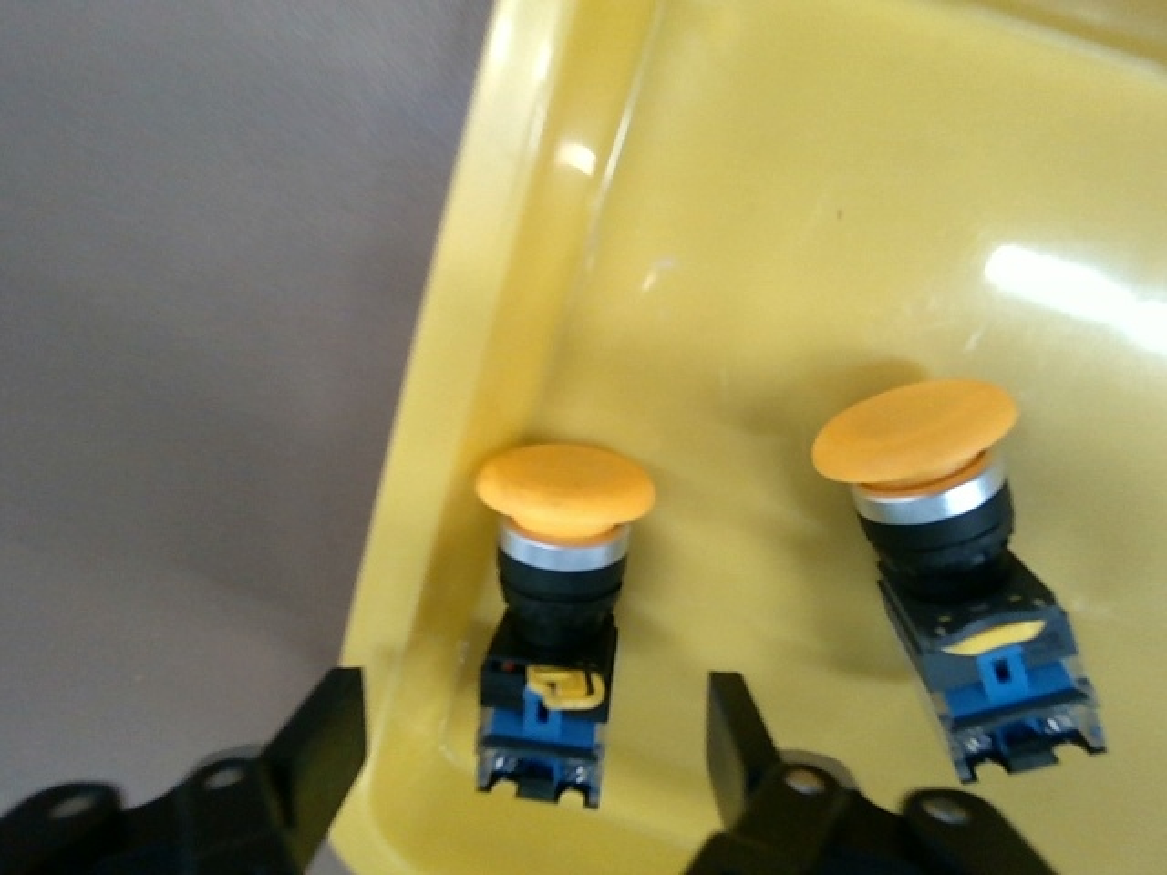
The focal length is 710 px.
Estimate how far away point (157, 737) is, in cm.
21.2
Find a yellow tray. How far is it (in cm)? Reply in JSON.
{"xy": [735, 219], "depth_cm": 15.5}
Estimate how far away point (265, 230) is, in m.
0.17
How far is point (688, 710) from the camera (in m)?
0.19
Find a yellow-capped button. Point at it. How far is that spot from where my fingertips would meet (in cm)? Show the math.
Where the fingertips would meet: pixel (541, 697), depth: about 16.4 cm
Yellow-capped button: pixel (569, 493), depth: about 14.8 cm
Forward = object depth - fingertip depth = 14.8 - 16.4 = -1.6 cm
Right of the fingertips: about 0.7 cm
Down from the fingertips: about -4.9 cm
Straight-line distance = sqrt(forward^2 + right^2 + down^2) = sqrt((-1.6)^2 + 0.7^2 + (-4.9)^2) = 5.2 cm
